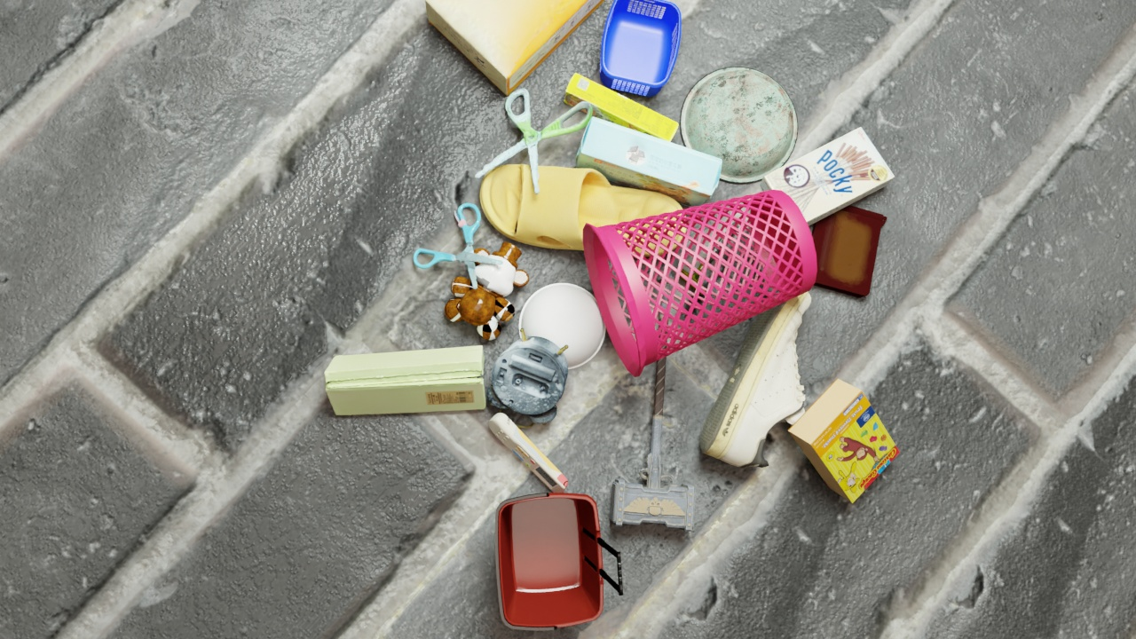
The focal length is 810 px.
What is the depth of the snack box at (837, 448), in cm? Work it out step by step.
Endpoints: (809, 406), (880, 474)
Physical span ~ 11.9 cm
Apparent span = sqrt((880 - 809)**2 + (474 - 406)**2) = 98 px
Depth = focal length * physical span / apparent span = 810 * 11.9 / 98 = 98.4 cm
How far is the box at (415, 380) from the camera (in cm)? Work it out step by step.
Endpoints: (325, 386), (484, 378)
Physical span ~ 19.1 cm
Apparent span = sqrt((484 - 325)**2 + (386 - 378)**2) = 159 px
Depth = focal length * physical span / apparent span = 810 * 19.1 / 159 = 97.3 cm
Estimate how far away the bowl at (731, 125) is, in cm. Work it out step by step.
Endpoints: (679, 125), (797, 125)
Physical span ~ 15.3 cm
Apparent span = 797 - 679 = 118 px
Depth = focal length * physical span / apparent span = 810 * 15.3 / 118 = 105.0 cm
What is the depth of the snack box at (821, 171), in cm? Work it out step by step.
Endpoints: (768, 188), (869, 137)
Physical span ~ 14.6 cm
Apparent span = sqrt((869 - 768)**2 + (188 - 137)**2) = 113 px
Depth = focal length * physical span / apparent span = 810 * 14.6 / 113 = 104.7 cm
